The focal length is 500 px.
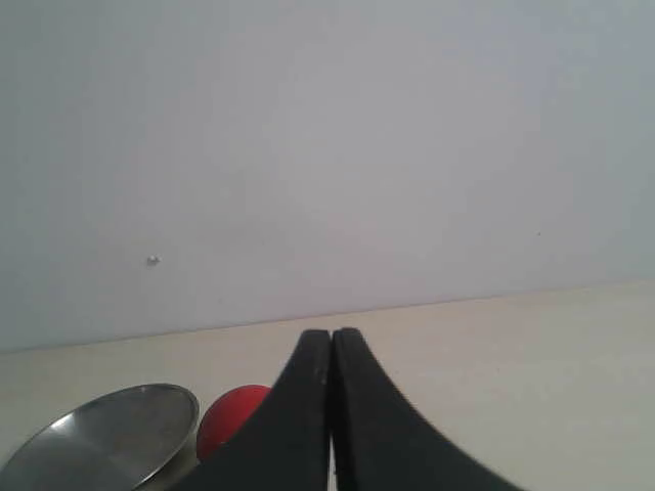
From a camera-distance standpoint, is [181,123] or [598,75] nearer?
[598,75]

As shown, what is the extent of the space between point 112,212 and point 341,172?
0.354m

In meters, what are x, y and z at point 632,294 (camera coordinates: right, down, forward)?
(0.363, 0.082, 0.602)

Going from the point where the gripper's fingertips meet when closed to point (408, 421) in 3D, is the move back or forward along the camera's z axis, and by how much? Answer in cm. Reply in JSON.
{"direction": "back", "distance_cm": 4.2}

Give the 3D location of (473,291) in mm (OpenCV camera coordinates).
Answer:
(197, 88, 676)

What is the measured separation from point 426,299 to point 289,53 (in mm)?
370

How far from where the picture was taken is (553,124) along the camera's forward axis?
0.588 metres

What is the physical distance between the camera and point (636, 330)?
53.1 centimetres

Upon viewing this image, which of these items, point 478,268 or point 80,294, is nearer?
point 478,268

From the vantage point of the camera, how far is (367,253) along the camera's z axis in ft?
2.261

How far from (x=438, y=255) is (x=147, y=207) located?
0.419 m

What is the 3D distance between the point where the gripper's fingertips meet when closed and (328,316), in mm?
615

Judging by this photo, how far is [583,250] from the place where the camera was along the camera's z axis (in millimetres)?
629

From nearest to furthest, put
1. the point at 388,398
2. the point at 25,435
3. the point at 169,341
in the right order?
the point at 388,398, the point at 25,435, the point at 169,341

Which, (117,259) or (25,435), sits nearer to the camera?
(25,435)

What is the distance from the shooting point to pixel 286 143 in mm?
661

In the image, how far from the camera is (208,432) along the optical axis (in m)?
0.430

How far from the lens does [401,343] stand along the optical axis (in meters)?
0.608

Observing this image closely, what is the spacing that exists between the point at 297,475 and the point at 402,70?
58.7cm

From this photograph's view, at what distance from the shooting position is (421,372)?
1.765 feet

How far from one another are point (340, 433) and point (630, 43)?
0.603 metres

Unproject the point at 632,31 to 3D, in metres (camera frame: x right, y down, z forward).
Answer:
(0.327, -0.207, 0.542)

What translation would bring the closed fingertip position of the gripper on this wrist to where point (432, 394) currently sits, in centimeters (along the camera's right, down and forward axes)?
(10.3, 13.3, 37.9)

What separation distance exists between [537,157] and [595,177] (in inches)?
2.74

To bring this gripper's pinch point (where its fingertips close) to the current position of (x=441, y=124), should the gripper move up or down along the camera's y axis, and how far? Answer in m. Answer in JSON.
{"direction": "up", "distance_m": 0.156}

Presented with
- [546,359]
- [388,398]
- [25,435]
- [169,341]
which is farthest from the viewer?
[169,341]

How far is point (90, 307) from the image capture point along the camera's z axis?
82.0 centimetres
